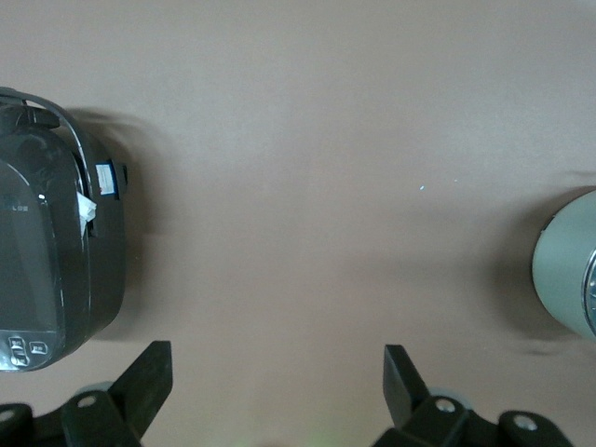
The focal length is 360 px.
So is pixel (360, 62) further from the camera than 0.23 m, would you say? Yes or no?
yes
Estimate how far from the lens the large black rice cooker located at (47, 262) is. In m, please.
0.457 m.
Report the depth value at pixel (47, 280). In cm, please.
Close to 46.3 cm.
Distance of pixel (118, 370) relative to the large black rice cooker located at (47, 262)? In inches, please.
The distance is about 13.0 in.
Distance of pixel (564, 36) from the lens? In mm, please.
Estimated at 548 mm.
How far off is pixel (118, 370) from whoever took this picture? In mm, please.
That's 692 mm.
